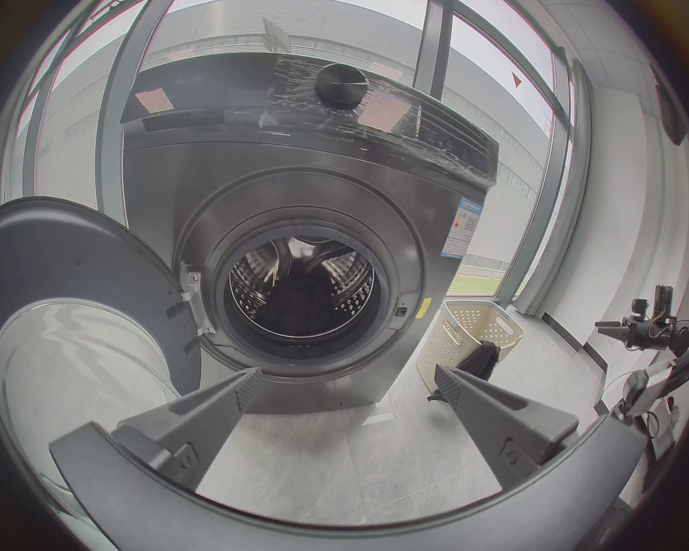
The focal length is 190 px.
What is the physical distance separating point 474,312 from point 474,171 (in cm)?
75.5

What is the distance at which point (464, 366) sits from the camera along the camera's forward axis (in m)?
0.50

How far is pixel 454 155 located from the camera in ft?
0.71

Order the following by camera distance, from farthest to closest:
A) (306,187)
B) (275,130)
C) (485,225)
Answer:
(485,225), (306,187), (275,130)

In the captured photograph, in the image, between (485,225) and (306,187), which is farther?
(485,225)

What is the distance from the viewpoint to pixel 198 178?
17.6 cm

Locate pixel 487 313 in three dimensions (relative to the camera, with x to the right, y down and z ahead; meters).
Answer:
(0.703, 0.189, 0.765)

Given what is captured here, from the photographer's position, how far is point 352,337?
1.349ft

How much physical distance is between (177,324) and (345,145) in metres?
0.33

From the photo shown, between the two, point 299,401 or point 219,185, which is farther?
point 299,401

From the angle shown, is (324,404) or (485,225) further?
(485,225)

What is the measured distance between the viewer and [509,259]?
53.09 inches

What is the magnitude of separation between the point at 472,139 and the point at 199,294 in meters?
0.50

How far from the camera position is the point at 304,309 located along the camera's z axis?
19.57 inches

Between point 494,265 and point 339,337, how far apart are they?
1590 mm

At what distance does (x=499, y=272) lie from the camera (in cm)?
140.0

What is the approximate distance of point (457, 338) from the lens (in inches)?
22.25

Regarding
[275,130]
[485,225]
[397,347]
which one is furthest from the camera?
[485,225]

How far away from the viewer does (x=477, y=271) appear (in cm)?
130.5

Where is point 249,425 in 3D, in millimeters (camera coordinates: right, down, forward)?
(-299, 477, 448)

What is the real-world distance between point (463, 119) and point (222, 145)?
0.34 metres

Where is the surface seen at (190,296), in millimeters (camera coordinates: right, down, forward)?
(-237, 32, 237)
